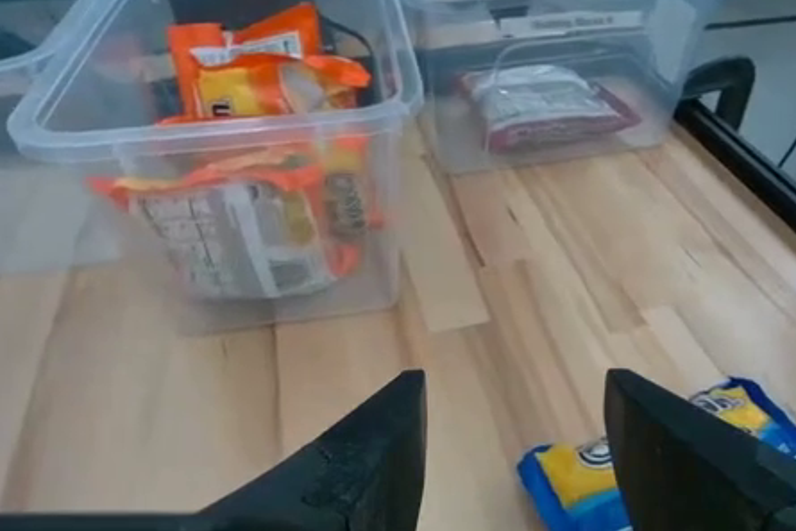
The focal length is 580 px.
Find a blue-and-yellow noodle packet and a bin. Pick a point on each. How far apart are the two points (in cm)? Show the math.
Blue-and-yellow noodle packet: pixel (566, 472), depth ≈ 26.6 cm
Bin: pixel (263, 267), depth ≈ 32.7 cm
Offset in the image plane ≈ 18.7 cm
Depth offset = 32.7 - 26.6 = 6.1 cm
Distance = √(offset in the image plane² + depth offset²) = √(18.7² + 6.1²) = 19.7 cm
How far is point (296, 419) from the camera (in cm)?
31.9
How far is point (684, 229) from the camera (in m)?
0.442
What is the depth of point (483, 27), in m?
0.395
